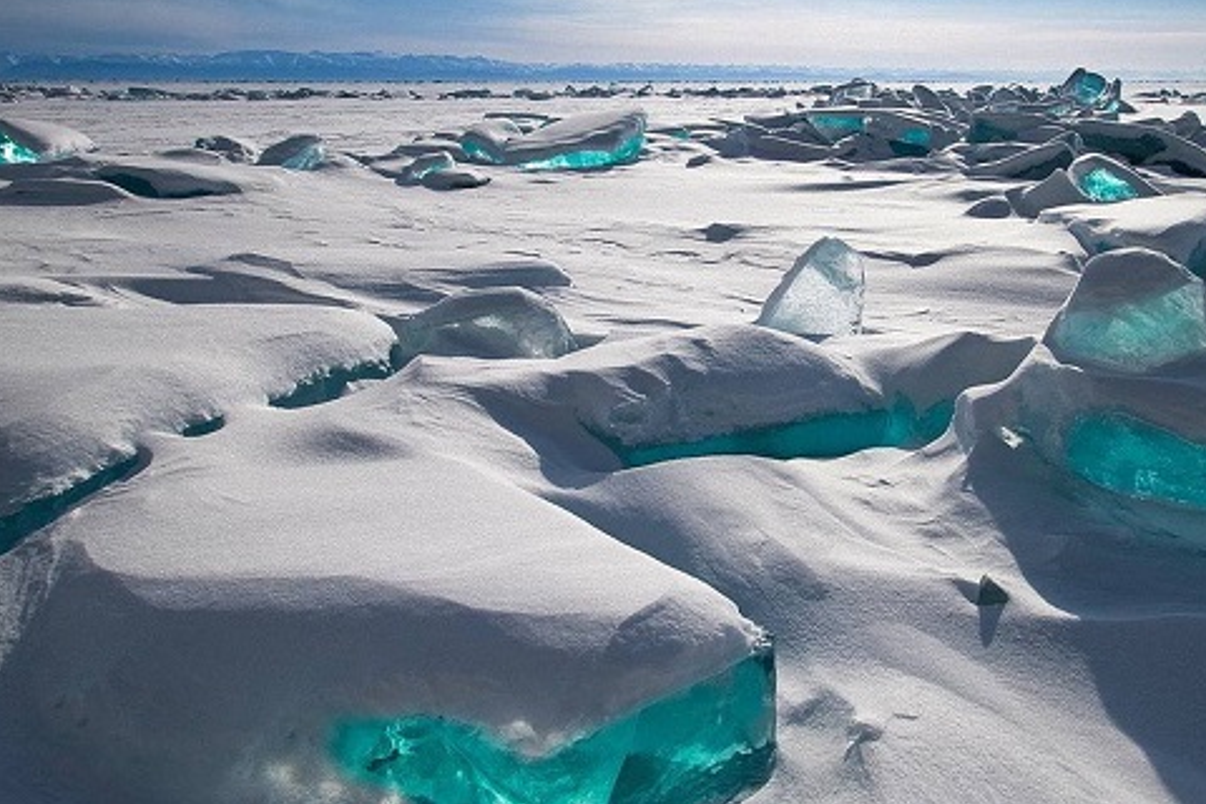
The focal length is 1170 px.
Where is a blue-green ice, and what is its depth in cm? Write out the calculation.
Location: (579, 782)
Opposite edges: (347, 772), (775, 752)
Apparent size = √((775 − 347)² + (772 − 752)²) = 428 px
True size ≈ 61.3 cm
Distance = focal length × true size / apparent size = 1170 × 61.3 / 428 = 167.6 cm
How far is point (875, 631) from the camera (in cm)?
213.9
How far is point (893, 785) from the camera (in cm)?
178.3
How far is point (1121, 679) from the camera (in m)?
2.044
